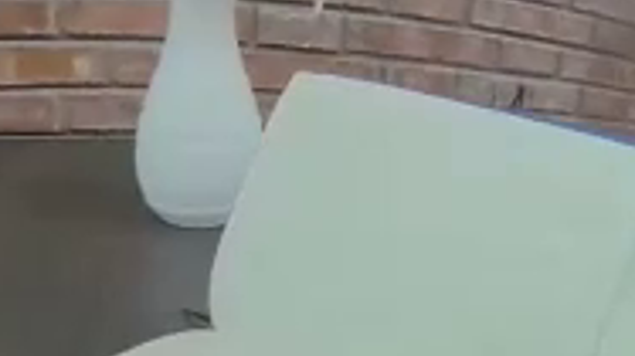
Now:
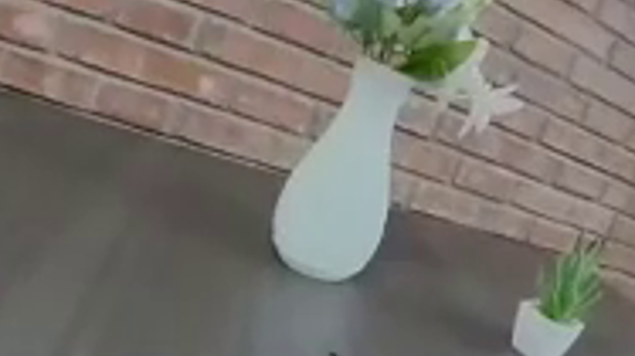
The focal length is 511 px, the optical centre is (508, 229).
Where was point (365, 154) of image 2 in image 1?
[213, 72]
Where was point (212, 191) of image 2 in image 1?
[98, 171]
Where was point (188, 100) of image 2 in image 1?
[69, 88]
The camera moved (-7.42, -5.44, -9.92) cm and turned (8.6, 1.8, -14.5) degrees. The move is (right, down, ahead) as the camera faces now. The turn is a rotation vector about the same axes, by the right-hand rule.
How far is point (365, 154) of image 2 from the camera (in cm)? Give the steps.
Same point in image 1: (213, 72)
Lens distortion: too large to triangulate
Depth ~ 45.6 cm
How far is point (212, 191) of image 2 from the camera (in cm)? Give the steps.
Same point in image 1: (98, 171)
Lens distortion: too large to triangulate
Depth ~ 54.3 cm
